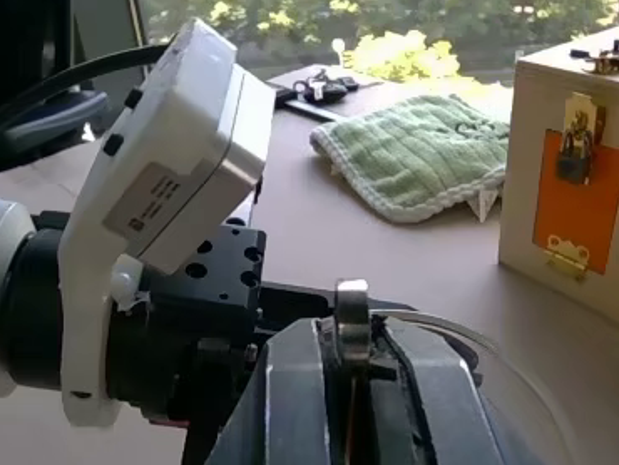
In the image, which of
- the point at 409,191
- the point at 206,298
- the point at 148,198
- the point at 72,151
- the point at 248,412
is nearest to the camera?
the point at 248,412

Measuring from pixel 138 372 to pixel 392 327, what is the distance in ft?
0.360

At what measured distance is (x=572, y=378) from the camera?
1.076 ft

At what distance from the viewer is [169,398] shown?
0.598ft

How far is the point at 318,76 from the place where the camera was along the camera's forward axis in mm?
742

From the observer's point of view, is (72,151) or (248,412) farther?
(72,151)

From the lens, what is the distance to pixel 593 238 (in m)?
0.357

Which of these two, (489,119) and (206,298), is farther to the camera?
(489,119)

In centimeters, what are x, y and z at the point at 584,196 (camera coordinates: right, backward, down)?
(14.2, -35.5, -1.8)

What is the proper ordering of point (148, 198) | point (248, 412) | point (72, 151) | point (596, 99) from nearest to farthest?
point (248, 412)
point (148, 198)
point (596, 99)
point (72, 151)

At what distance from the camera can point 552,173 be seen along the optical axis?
1.200ft

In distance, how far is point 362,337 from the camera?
83 mm

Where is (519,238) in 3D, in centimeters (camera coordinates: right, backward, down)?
(12.4, -40.1, 0.5)

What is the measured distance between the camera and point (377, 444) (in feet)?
0.221

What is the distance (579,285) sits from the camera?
375mm

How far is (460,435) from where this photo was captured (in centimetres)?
6.5

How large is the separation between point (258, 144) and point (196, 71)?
0.066ft

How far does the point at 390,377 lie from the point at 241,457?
0.85 inches

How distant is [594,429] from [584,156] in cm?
13.2

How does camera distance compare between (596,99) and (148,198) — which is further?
(596,99)

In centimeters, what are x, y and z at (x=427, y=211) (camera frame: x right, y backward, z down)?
(8.1, -46.9, -1.3)

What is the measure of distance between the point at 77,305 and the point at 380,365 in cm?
10.4

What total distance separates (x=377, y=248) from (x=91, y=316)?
1.008 ft
